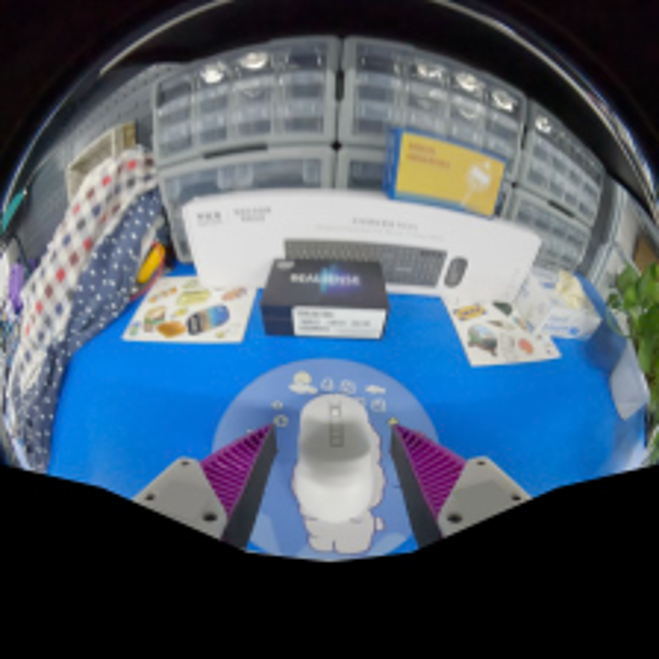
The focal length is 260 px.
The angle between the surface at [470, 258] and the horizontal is 90 degrees.
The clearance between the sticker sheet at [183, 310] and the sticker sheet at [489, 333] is 0.28 meters.
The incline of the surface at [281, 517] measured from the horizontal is 1 degree.
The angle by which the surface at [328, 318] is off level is 89 degrees.
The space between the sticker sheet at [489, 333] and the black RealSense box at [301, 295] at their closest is 0.11 meters.
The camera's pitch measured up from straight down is 43 degrees.
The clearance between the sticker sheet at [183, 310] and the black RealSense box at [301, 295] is 0.03 meters.
